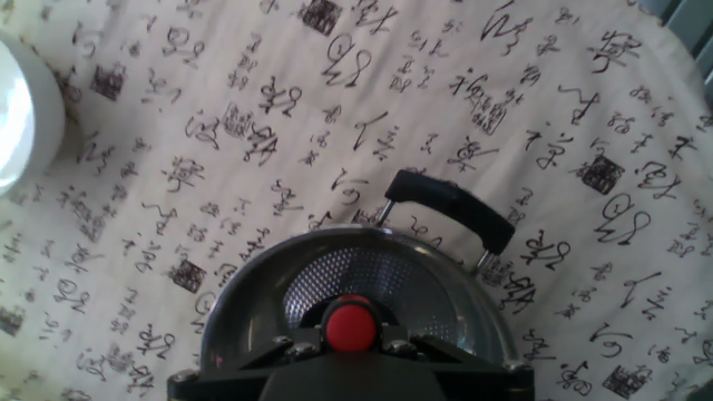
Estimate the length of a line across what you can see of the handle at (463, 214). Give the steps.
True size: about 10.2 cm
Endpoints: (393, 180), (510, 237)
Size in the image = sqrt((510 - 393)^2 + (237 - 180)^2) = 130 px
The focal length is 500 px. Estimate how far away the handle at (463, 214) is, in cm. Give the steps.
Depth = focal length * true size / size in the image = 500 * 10.2 / 130 = 39.2 cm
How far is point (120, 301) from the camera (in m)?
0.57
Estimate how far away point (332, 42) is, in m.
0.49
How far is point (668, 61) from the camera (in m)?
0.44
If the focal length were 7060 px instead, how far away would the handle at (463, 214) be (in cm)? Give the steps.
Depth = focal length * true size / size in the image = 7060 * 10.2 / 130 = 553.9 cm
